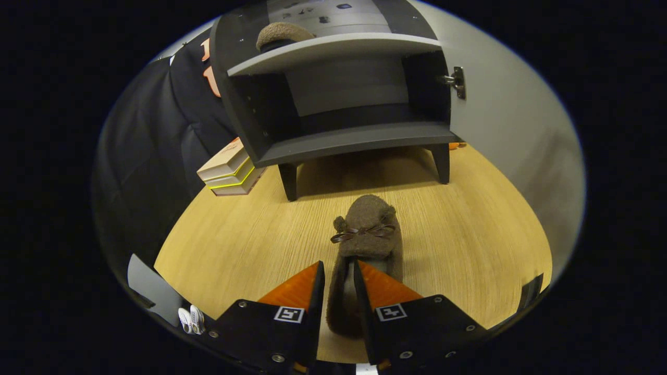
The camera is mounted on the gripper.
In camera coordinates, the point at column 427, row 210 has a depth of 25 cm.
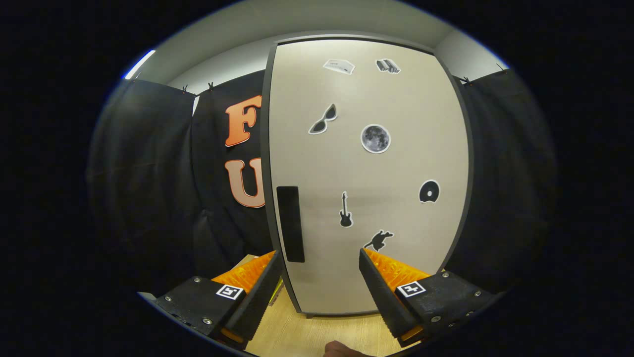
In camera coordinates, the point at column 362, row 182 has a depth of 23 cm.
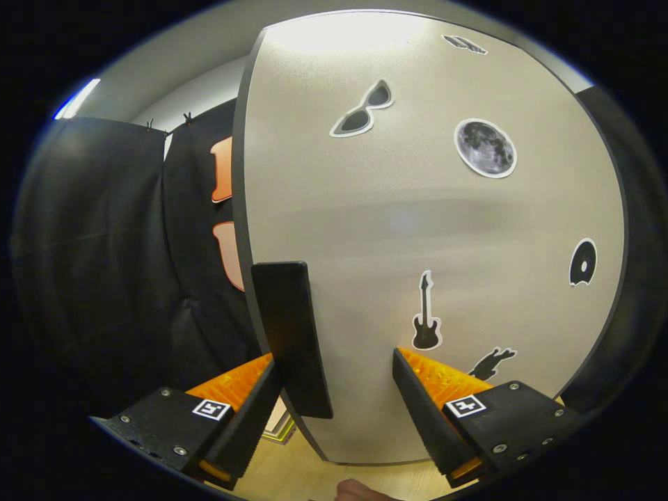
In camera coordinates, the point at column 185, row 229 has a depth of 83 cm.
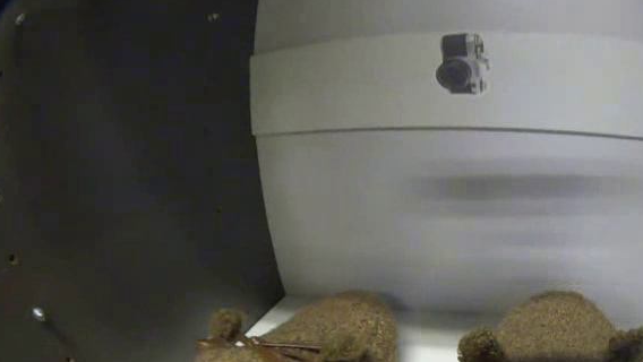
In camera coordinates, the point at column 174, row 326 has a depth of 20 cm.
